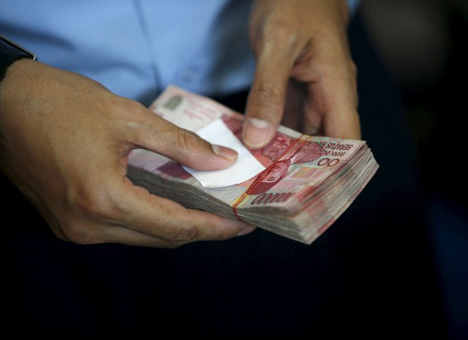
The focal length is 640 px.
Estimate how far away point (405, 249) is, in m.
0.416
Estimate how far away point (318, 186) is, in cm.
33.5
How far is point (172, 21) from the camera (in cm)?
42.7
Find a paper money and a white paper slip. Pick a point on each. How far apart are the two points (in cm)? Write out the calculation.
Paper money: pixel (278, 181), depth: about 36.1 cm
White paper slip: pixel (234, 170), depth: about 38.4 cm
Difference across the image: about 2.6 cm
Depth difference = 38.4 - 36.1 = 2.3 cm
Distance = sqrt(difference across the image^2 + depth difference^2) = sqrt(2.6^2 + 2.3^2) = 3.5 cm
